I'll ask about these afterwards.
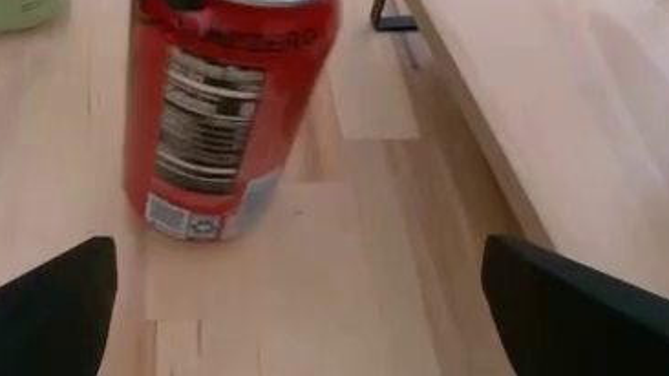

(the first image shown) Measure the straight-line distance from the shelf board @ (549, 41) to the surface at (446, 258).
Around 118 mm, point to point.
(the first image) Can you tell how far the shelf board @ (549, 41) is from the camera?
296 mm, roughly.
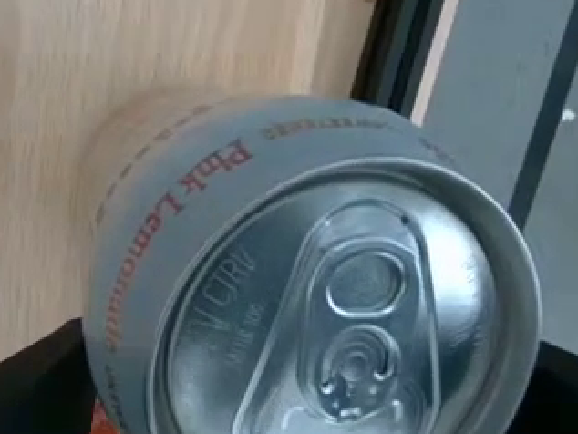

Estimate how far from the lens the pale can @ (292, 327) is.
Approximately 76 mm.
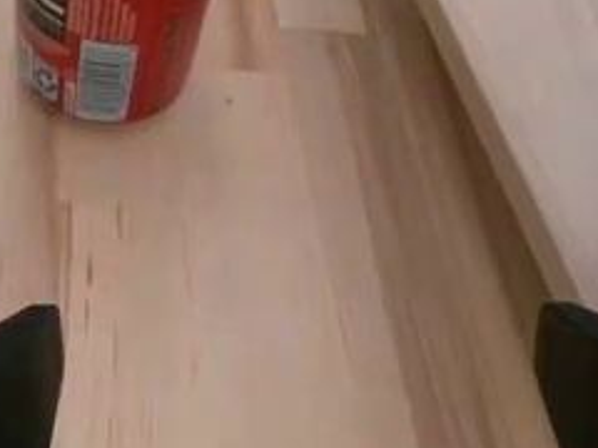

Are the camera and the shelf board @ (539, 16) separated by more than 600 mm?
No
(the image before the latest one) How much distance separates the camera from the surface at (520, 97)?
1328 mm from the camera.
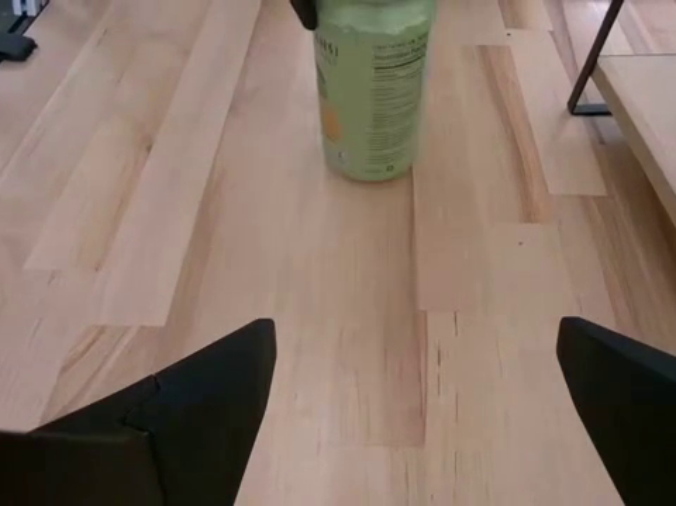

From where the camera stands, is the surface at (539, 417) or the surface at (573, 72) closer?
the surface at (539, 417)
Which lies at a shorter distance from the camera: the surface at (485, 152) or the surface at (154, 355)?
I'd say the surface at (154, 355).
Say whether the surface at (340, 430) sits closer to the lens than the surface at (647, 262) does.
Yes
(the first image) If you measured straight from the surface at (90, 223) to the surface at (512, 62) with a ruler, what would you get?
201 mm
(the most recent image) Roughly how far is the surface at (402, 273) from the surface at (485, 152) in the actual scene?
They're about 121 mm apart.
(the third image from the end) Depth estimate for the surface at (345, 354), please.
It's about 80 mm away.
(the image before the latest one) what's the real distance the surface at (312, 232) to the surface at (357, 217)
I get 20 mm.
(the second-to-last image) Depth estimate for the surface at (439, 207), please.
Close to 316 mm.
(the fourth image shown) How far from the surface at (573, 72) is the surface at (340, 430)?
Close to 346 mm.
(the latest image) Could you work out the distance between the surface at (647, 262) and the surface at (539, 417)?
Somewhere around 127 mm.
